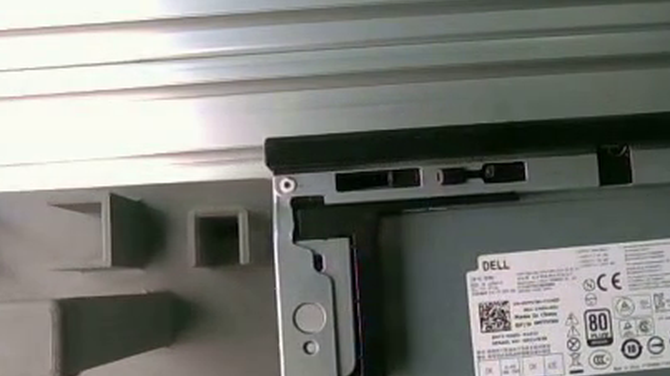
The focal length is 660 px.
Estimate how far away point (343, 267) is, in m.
0.204
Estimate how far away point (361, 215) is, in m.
0.208
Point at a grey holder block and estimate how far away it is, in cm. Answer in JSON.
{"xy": [37, 340], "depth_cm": 22.6}
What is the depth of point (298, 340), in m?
0.201
